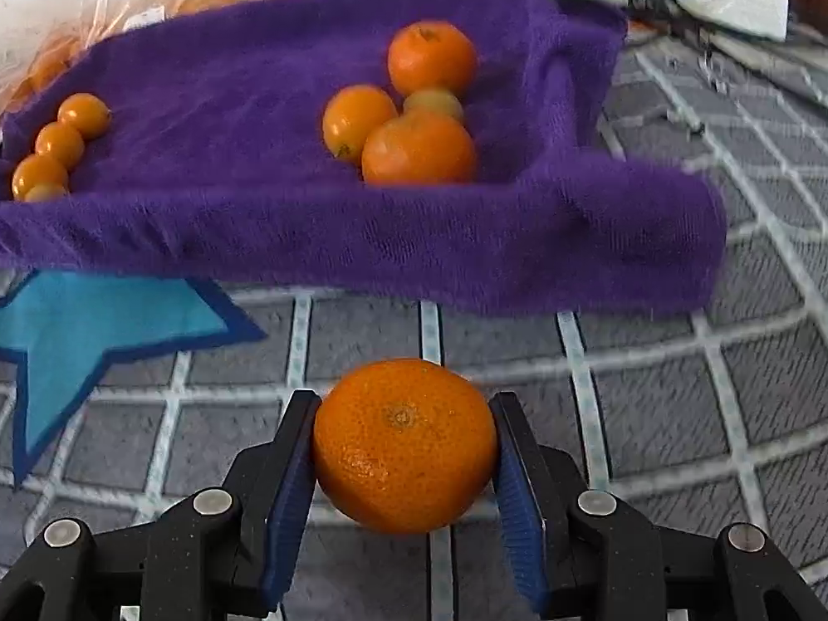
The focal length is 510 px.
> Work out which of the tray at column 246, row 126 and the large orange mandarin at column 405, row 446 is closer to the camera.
large orange mandarin
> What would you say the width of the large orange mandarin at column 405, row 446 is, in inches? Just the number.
1.5
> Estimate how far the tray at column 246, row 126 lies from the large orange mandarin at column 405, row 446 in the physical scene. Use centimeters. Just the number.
20.3
